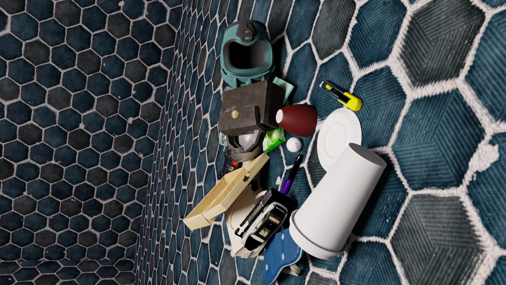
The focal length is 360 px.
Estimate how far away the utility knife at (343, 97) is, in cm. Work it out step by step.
Edge pixels: (320, 83), (361, 107)
Actual size parallel to the image plane ≈ 11.3 cm
Size in the image = √((361 - 320)² + (107 - 83)²) = 48 px
Depth = focal length × actual size / size in the image = 360 × 11.3 / 48 = 84.8 cm
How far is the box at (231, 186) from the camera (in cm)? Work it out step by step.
Edge pixels: (262, 153), (191, 230)
Actual size parallel to the image plane ≈ 33.2 cm
Size in the image = √((262 - 191)² + (230 - 153)²) = 105 px
Depth = focal length × actual size / size in the image = 360 × 33.2 / 105 = 113.8 cm
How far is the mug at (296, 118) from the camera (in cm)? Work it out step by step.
Edge pixels: (275, 119), (317, 119)
Actual size parallel to the image plane ≈ 11.1 cm
Size in the image = 317 - 275 = 42 px
Depth = focal length × actual size / size in the image = 360 × 11.1 / 42 = 95.1 cm
